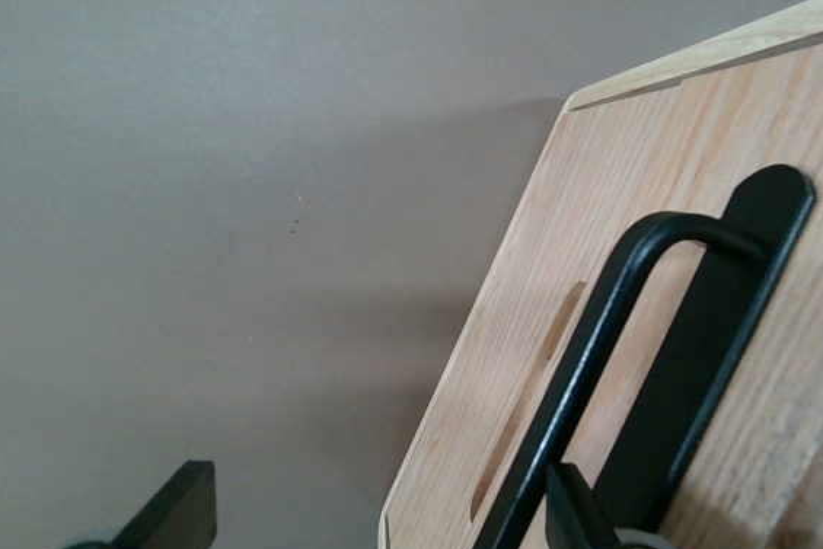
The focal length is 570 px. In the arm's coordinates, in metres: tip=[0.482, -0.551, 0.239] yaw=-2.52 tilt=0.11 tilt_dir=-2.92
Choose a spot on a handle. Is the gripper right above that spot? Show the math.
Handle: at (750, 243)
Spot straight below the gripper: (366, 269)
Offset right in the image ≈ 0.092 m
Offset up in the image ≈ 0.060 m
Image right, in the arm's axes = (cos(yaw), sin(yaw)) = (cos(-2.52), sin(-2.52)) = (-0.813, -0.582)
Image up, in the arm's axes = (-sin(yaw), cos(yaw)) = (0.582, -0.813)
Move = offset right · image right + offset up · image up = 0.092 · (-0.813, -0.582) + 0.060 · (0.582, -0.813) = (-0.040, -0.102) m
Goal = tip + move = (0.482, -0.551) + (-0.040, -0.102) = (0.442, -0.653) m
Length of the move = √((-0.040)² + (-0.102)²) = 0.110 m
Lined up (within 0.02 m)? 0.110 ≥ 0.02, so no
